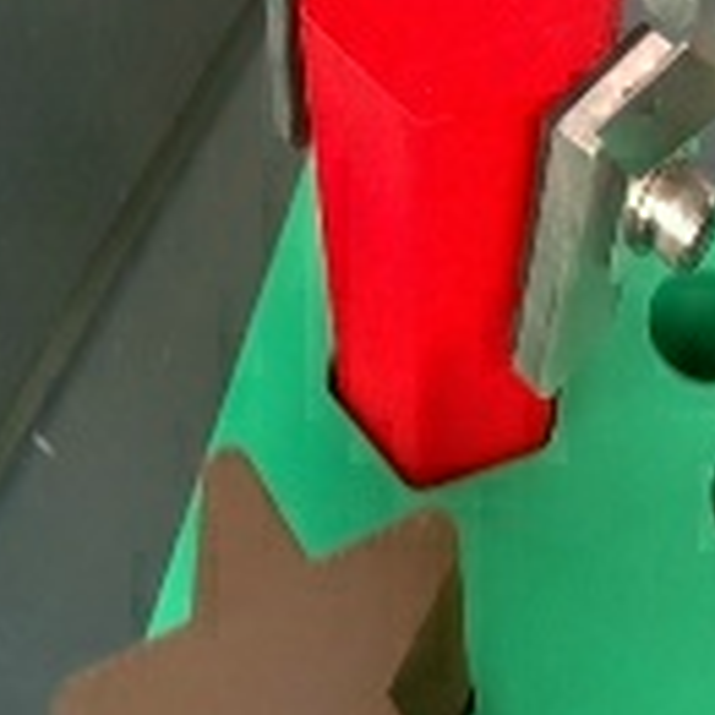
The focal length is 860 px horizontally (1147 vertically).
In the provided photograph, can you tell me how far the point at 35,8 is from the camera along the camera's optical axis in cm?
26.1

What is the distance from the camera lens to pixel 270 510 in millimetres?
116

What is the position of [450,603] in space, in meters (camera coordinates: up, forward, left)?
(-0.025, 0.117, -0.013)

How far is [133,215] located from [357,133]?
0.169m

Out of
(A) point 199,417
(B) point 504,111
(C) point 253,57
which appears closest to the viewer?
(B) point 504,111

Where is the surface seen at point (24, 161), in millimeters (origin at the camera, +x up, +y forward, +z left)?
(44, 256, 99)

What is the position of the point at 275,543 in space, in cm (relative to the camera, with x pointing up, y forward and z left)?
(-1.9, 11.4, 1.1)

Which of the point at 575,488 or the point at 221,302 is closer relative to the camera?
the point at 575,488

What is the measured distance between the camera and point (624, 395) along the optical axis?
175 mm

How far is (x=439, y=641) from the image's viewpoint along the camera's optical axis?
11.8 cm

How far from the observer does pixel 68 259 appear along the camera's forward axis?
26.2 cm

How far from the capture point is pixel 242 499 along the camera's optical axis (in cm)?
11.7

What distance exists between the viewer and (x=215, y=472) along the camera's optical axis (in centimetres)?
11.9

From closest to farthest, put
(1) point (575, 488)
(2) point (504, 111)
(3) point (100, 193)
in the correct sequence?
(2) point (504, 111), (1) point (575, 488), (3) point (100, 193)

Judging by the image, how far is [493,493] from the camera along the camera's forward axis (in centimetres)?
17.0

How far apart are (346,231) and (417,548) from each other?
0.152 ft

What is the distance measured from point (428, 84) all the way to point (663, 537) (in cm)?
8.6

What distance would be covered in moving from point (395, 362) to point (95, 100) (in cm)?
16.2

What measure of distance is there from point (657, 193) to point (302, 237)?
103mm

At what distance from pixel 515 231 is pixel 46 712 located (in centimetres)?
15.8

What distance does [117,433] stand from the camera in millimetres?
248

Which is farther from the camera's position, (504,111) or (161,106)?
(161,106)

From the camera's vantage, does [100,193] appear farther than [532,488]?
Yes
